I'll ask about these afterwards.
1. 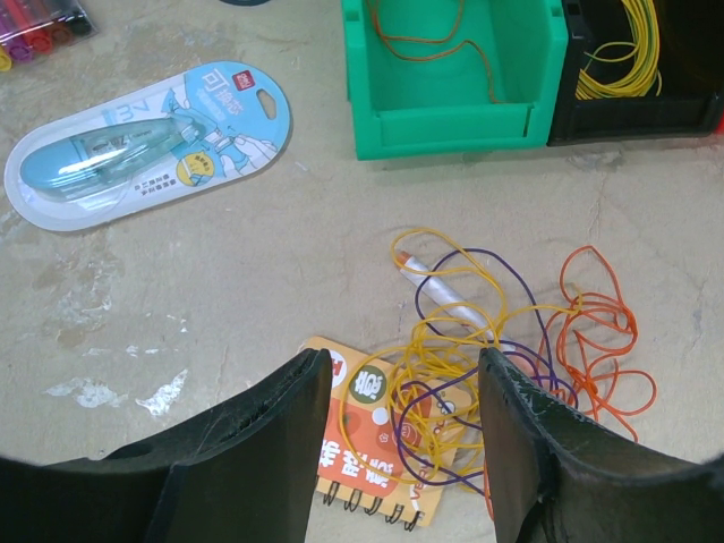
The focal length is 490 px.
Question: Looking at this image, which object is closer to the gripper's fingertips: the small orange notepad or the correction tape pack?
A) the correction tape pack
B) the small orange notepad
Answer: B

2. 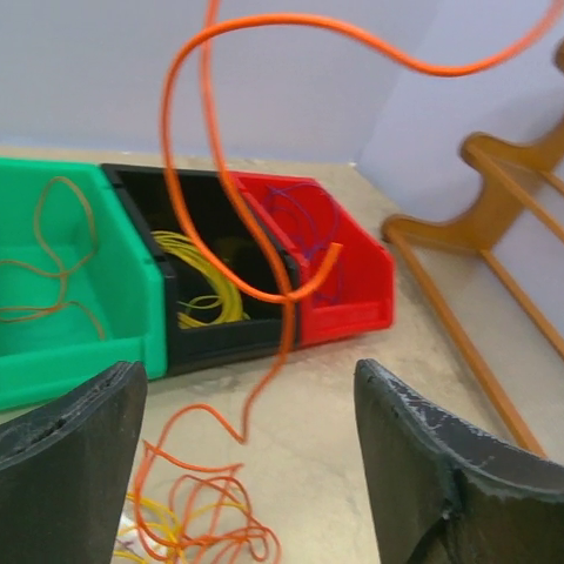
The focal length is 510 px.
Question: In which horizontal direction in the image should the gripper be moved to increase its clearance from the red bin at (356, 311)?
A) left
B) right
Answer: A

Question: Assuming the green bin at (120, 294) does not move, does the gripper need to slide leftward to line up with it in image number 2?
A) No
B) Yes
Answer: B

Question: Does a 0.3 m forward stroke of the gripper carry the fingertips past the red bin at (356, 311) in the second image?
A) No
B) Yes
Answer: B

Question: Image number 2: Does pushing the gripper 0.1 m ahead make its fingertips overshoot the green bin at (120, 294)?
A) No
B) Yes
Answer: A

